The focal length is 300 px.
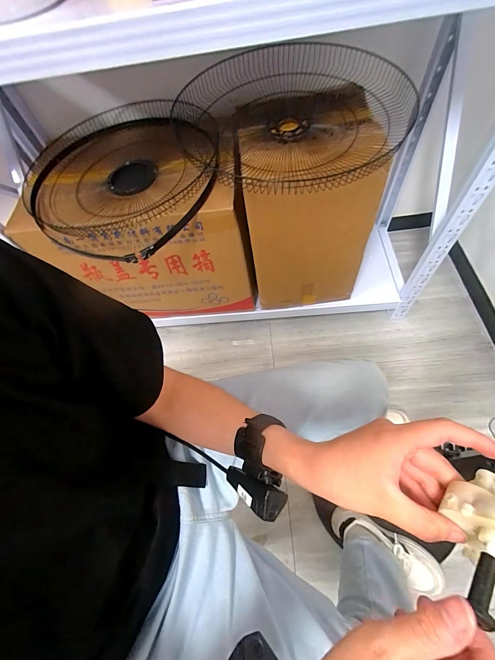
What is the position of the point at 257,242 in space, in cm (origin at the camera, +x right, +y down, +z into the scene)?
(2.6, -22.9, 78.3)

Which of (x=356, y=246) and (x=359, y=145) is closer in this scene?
(x=359, y=145)

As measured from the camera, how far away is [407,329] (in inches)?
44.51

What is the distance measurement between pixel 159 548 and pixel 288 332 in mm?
869

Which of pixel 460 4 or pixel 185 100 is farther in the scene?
pixel 185 100

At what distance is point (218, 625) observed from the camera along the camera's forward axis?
36.9 cm

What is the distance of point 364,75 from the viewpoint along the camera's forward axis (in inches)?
26.66

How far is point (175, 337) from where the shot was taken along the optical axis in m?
1.233

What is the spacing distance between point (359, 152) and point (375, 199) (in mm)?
100

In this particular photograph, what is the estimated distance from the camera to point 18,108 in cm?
87.6

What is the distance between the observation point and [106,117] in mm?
900

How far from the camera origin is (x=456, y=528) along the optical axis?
213 mm

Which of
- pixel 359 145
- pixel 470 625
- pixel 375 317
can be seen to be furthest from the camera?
pixel 375 317

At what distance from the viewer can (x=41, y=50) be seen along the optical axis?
0.455 m

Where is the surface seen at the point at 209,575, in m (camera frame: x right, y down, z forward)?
(-0.050, 0.325, 0.394)

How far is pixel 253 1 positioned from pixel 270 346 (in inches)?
35.44

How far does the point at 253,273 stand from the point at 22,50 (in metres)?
0.647

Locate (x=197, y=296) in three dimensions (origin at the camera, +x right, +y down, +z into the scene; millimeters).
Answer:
(-166, -112, 983)

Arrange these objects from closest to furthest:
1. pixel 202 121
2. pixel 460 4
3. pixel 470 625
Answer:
pixel 470 625 < pixel 460 4 < pixel 202 121

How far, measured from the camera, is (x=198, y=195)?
69.7cm

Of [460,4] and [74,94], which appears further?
[74,94]

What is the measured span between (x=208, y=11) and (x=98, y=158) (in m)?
0.579

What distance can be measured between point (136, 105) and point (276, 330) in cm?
85.2
